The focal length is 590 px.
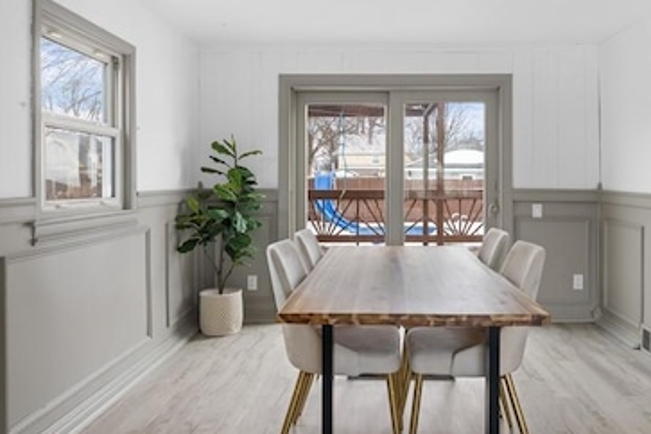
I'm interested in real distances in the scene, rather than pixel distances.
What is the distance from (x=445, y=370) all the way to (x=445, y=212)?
290 centimetres

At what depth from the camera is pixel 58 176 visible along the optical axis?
3.17m

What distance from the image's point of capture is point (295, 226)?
206 inches

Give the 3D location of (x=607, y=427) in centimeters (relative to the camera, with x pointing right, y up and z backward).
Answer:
(136, -101, -274)

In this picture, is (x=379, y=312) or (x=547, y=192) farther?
(x=547, y=192)

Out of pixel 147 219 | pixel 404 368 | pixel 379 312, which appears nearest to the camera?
pixel 379 312

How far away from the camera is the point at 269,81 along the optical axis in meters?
5.03

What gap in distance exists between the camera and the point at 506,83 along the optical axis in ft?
15.7

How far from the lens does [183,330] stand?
15.1 ft

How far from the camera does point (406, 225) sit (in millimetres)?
5127

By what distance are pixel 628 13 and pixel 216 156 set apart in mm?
3388

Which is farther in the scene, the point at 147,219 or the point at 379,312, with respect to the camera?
the point at 147,219

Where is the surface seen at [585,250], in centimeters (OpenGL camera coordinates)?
(218, -28, -473)

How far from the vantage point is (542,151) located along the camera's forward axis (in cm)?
479

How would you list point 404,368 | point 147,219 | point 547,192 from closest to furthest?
point 404,368, point 147,219, point 547,192

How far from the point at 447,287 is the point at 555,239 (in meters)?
2.75

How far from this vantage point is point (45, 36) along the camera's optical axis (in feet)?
9.82

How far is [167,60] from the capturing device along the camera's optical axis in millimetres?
4419

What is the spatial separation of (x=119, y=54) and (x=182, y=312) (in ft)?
6.29

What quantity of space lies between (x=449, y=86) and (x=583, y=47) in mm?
1186

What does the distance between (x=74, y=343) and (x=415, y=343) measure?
1709 mm

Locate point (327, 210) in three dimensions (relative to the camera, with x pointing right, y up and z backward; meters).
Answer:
(0.03, 0.06, -5.25)

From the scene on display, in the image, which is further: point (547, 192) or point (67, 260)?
point (547, 192)
